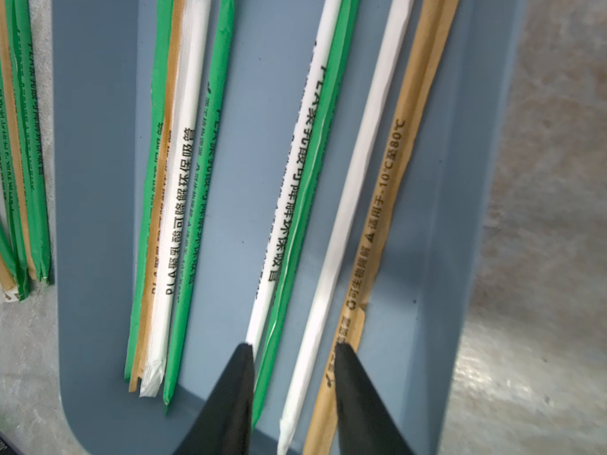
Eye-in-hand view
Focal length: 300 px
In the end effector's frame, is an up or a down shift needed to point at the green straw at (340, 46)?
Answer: up
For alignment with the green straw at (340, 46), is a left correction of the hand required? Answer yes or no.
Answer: no
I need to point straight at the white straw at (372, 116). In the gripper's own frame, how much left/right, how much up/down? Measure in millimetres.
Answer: 26 millimetres right; 61 millimetres up
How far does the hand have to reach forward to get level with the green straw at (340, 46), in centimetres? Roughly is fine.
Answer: 7 centimetres
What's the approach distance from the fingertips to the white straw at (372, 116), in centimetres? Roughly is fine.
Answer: 5 centimetres
